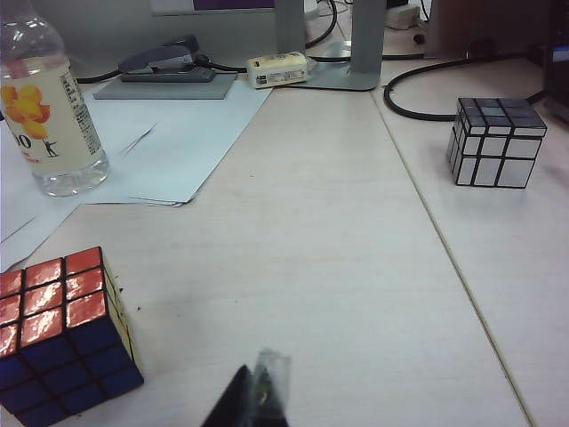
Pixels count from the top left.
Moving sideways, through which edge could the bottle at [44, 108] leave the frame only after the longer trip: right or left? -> Right
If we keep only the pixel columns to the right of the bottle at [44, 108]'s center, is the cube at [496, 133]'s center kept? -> Yes
